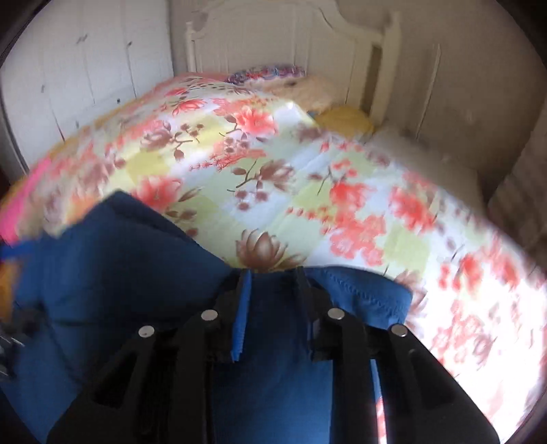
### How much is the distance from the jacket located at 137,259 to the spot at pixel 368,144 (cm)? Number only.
73.4

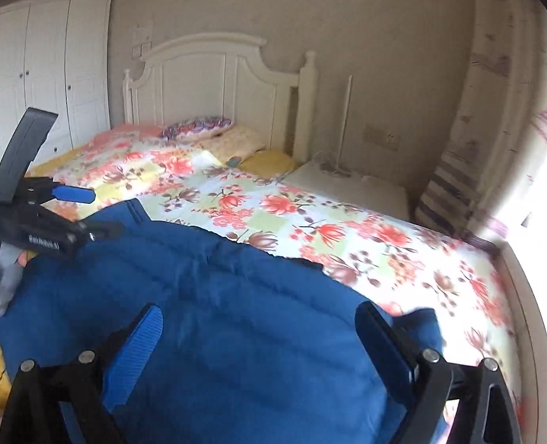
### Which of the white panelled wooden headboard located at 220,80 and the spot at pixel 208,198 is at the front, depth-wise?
spot at pixel 208,198

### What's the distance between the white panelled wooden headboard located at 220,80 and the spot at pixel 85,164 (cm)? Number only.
98.9

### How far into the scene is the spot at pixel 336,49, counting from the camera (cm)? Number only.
91.7

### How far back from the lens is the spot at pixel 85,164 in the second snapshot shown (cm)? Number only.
49.5

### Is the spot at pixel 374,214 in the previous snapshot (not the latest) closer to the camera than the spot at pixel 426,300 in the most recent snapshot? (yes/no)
yes

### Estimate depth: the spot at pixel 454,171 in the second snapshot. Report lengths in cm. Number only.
68.3

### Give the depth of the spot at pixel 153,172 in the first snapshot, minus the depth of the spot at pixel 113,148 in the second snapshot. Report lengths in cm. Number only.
-32.6

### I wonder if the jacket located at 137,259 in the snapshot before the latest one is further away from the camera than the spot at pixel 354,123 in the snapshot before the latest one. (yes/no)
no

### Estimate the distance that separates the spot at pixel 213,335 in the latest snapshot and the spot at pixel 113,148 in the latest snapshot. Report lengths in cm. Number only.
64.5

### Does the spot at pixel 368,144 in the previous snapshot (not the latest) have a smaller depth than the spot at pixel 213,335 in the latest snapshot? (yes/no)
no

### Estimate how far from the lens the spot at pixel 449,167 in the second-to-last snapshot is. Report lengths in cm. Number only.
59.5

